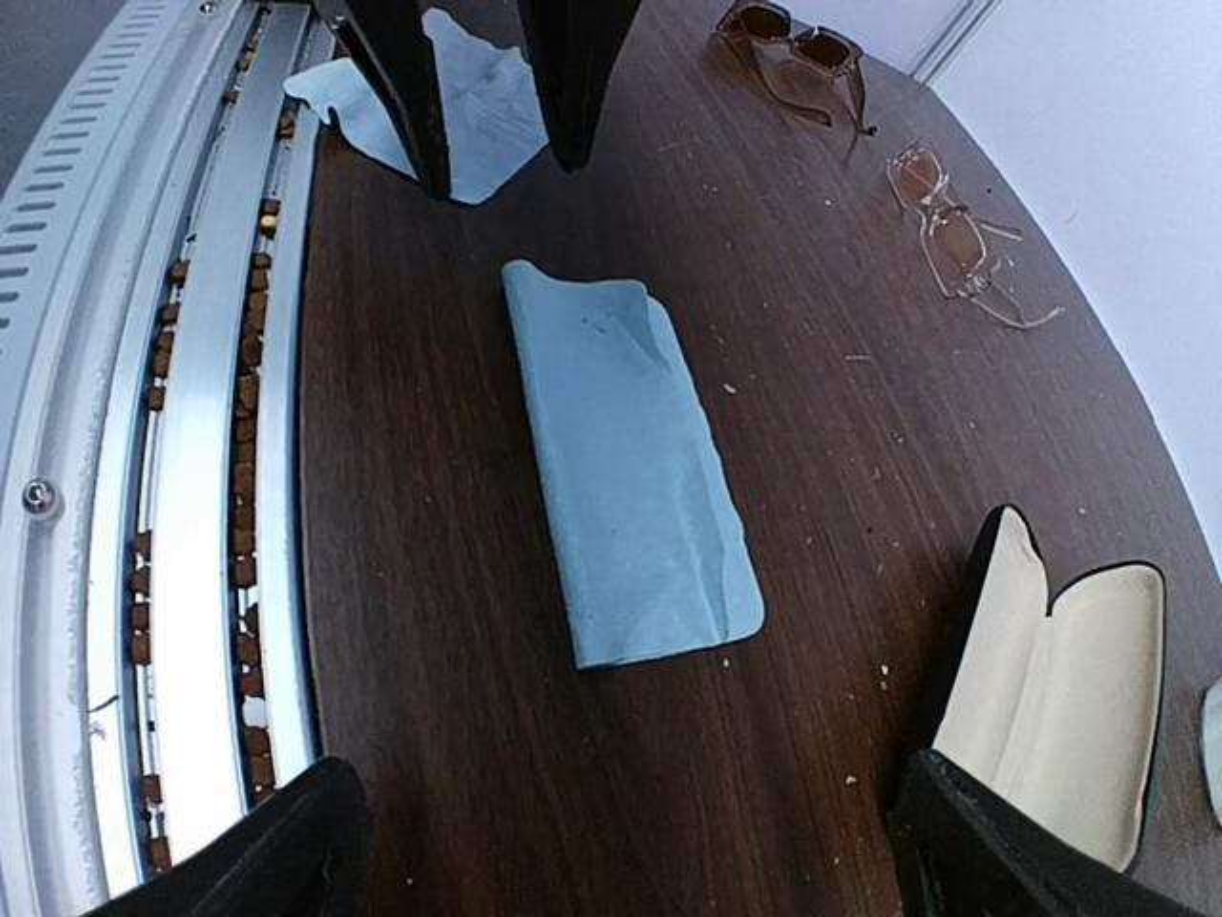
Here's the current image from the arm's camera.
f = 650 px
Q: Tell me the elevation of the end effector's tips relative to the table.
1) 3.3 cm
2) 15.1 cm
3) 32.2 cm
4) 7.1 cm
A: 4
